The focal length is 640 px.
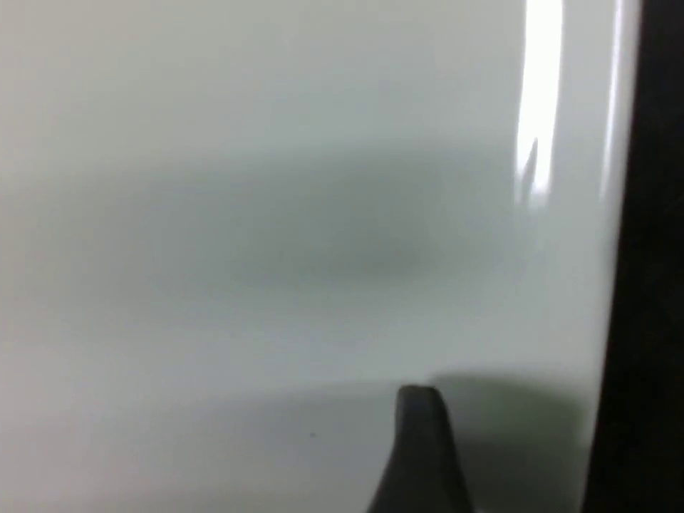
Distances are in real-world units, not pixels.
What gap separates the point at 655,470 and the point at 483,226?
66 millimetres

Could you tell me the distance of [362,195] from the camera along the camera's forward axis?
0.116 meters

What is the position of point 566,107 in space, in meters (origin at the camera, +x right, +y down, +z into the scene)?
(0.038, -0.025, 0.109)

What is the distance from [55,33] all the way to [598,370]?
4.44 inches

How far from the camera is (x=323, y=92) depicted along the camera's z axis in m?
0.112

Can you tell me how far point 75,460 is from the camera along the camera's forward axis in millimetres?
132

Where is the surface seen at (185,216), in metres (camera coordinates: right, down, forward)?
(-0.029, -0.007, 0.118)

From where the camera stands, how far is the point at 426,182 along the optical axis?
115 mm

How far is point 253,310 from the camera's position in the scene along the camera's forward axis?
0.123 m

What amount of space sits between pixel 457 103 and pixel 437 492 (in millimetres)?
64

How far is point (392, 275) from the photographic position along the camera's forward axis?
12.0cm

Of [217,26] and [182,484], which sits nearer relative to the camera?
[217,26]

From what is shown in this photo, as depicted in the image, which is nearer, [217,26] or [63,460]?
[217,26]

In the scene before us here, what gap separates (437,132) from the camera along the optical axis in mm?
113

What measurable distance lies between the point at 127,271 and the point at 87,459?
1.67 inches

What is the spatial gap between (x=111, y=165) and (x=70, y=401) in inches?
1.93

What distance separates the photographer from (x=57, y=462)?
0.435ft

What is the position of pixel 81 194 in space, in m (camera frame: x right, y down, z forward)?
(-0.047, -0.011, 0.117)

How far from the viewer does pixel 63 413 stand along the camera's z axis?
0.130m

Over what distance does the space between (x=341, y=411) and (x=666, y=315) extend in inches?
2.56
